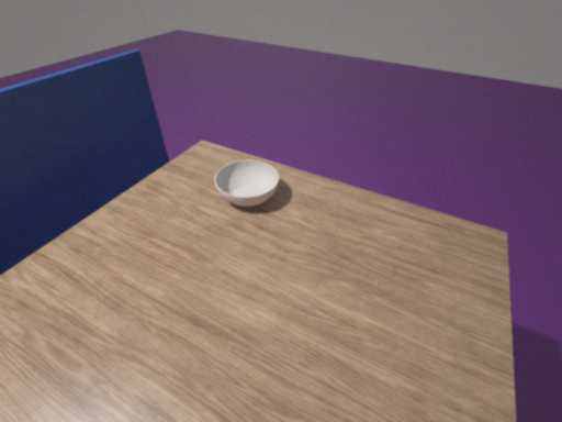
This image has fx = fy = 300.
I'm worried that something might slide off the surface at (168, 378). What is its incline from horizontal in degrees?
around 0 degrees
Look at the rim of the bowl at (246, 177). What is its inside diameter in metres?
around 0.16 meters
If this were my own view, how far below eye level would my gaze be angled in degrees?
around 42 degrees
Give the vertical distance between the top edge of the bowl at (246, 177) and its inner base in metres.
around 0.06 meters
